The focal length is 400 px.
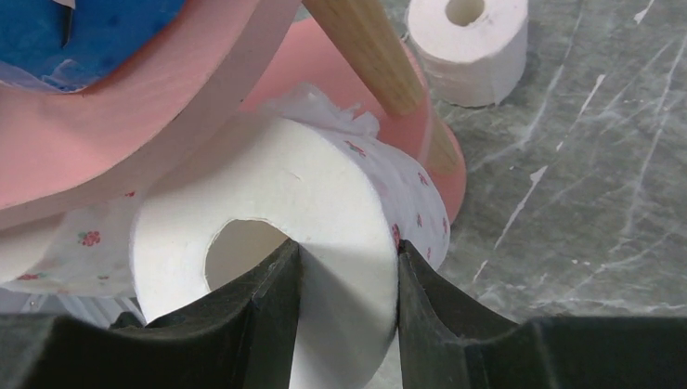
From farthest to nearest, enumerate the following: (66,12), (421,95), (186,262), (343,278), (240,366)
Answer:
(421,95) > (186,262) > (343,278) > (66,12) > (240,366)

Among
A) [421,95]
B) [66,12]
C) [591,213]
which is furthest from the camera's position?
[591,213]

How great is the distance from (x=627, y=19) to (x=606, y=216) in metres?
0.209

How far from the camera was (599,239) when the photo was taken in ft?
1.213

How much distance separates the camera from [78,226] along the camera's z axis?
0.673ft

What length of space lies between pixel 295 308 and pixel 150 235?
71 millimetres

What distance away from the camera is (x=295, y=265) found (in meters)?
0.126

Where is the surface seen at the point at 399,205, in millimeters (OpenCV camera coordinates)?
(20, 4, 145)

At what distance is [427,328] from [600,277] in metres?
0.377

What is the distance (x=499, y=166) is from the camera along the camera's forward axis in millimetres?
422

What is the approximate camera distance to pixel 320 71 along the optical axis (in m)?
0.303

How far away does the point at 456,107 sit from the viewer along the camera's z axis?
17.92 inches

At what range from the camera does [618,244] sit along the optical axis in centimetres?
36.3

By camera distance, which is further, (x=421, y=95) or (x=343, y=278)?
(x=421, y=95)

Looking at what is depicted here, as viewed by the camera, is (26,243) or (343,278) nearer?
(343,278)

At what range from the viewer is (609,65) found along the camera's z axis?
39.7 centimetres

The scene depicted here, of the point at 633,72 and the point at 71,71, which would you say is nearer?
the point at 71,71

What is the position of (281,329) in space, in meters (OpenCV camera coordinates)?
(-0.016, 0.035, 0.106)

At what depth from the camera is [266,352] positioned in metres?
0.090

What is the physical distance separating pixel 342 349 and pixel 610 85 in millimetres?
409

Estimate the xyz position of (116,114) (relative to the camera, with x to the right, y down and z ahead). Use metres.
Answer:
(-0.068, -0.024, 0.123)

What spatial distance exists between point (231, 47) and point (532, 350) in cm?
10.5

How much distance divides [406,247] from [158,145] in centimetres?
8.1
